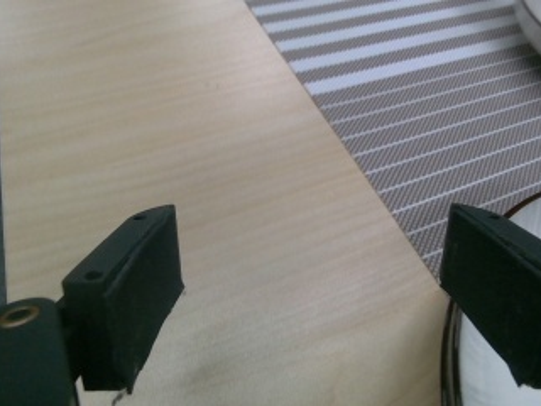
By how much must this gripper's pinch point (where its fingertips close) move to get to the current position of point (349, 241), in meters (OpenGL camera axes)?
(0.025, -0.010, -0.055)

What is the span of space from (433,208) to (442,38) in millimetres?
154

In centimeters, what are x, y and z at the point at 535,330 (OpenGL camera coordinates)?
(4.9, -2.4, -6.7)

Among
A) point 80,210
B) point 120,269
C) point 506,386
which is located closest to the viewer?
point 120,269

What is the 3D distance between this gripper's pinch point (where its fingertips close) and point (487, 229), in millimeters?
50

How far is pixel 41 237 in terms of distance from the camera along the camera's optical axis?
0.16 m

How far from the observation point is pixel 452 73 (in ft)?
0.79

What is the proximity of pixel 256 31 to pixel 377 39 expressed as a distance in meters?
0.09

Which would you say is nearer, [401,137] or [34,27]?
[401,137]

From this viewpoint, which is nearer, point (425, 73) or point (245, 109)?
point (245, 109)

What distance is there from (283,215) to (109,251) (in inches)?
4.26

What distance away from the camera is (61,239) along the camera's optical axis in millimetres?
163

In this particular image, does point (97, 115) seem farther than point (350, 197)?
Yes

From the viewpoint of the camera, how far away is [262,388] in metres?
0.13

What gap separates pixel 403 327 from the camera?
14.8 cm

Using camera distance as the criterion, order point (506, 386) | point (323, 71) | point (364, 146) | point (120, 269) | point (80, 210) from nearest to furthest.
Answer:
point (120, 269) < point (506, 386) < point (80, 210) < point (364, 146) < point (323, 71)

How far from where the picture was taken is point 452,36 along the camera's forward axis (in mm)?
263

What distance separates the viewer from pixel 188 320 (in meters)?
0.15

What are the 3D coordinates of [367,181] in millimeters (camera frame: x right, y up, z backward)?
(50, 11, -188)

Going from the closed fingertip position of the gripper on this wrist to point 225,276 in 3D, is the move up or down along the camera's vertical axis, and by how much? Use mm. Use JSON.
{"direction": "down", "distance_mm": 24}

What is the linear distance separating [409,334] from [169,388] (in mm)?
95

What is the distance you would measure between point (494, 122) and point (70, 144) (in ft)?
0.79

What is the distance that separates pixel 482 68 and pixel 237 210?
198mm

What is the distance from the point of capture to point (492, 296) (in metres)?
0.08

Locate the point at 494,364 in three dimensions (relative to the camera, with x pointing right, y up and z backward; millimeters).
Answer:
(67, -48, -108)

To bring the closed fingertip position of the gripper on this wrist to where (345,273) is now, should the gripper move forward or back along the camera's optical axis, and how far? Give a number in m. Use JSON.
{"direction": "forward", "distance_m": 0.047}

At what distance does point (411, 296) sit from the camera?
15.5 centimetres
